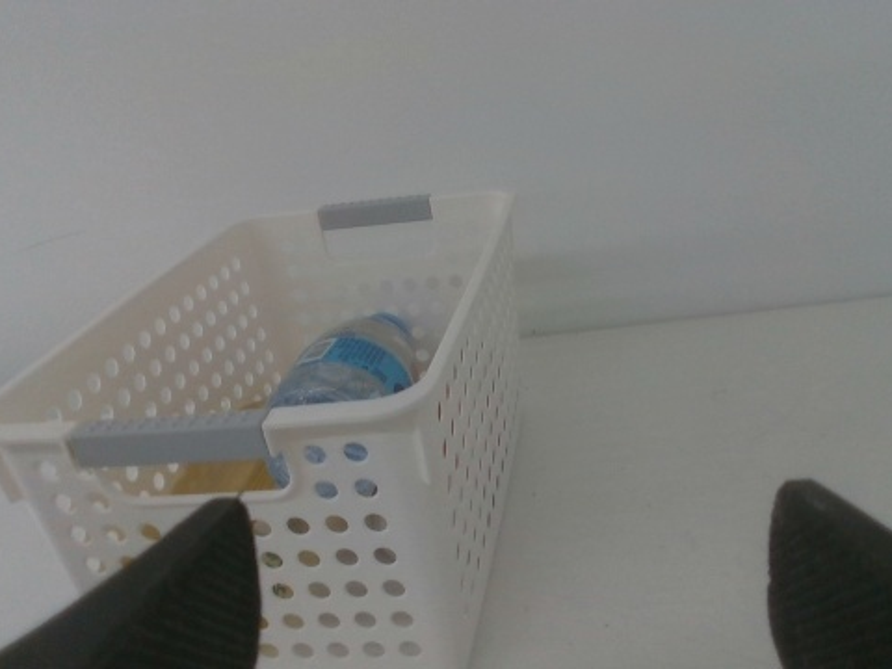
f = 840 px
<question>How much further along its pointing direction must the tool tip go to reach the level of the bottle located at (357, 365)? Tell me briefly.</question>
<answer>Around 27.0 centimeters forward.</answer>
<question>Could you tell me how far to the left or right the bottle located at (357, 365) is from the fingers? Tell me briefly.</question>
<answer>6.5 centimeters left, roughly.</answer>
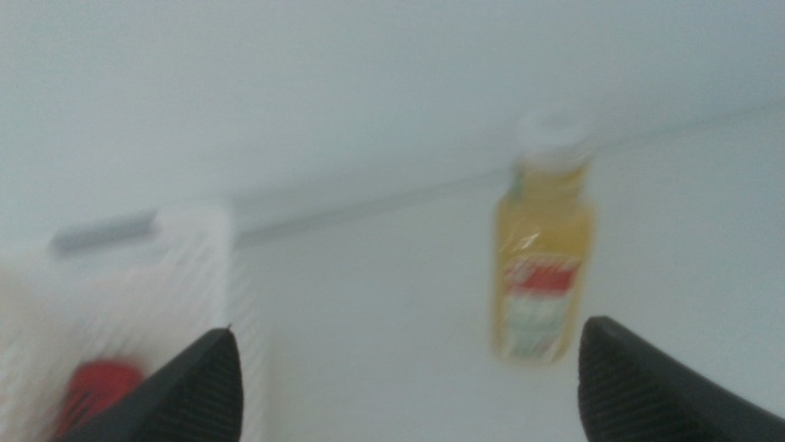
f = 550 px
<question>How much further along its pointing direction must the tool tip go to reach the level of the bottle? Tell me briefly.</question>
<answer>Around 20.3 centimeters forward.</answer>
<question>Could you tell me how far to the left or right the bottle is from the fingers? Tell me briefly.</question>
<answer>8.5 centimeters right, roughly.</answer>
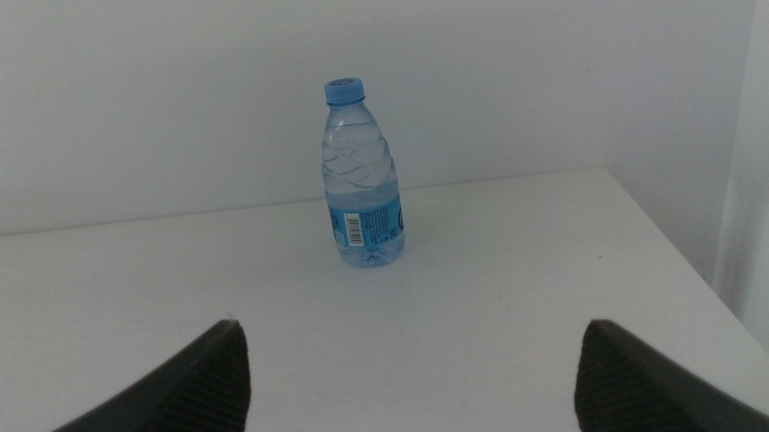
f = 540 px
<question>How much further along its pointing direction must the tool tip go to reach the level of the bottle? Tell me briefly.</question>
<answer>Around 33.6 centimeters forward.</answer>
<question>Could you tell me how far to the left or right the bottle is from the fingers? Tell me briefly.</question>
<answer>2.9 centimeters left, roughly.</answer>
